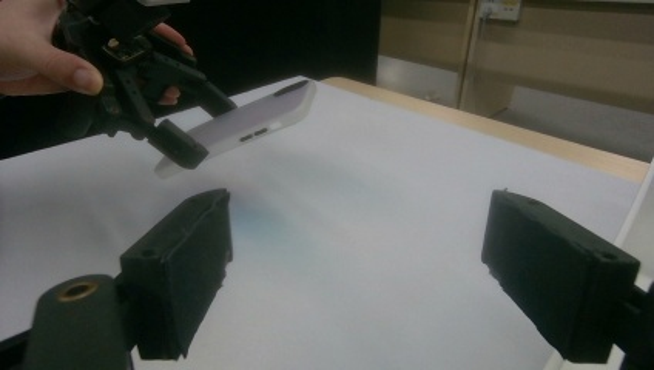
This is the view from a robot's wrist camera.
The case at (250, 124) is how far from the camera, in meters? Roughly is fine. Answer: 0.26 meters.
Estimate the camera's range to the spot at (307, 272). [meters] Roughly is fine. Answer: 0.26 meters.
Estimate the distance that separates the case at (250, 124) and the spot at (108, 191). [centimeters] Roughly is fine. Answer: 22 centimeters.
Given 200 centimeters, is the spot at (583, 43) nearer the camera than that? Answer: Yes.
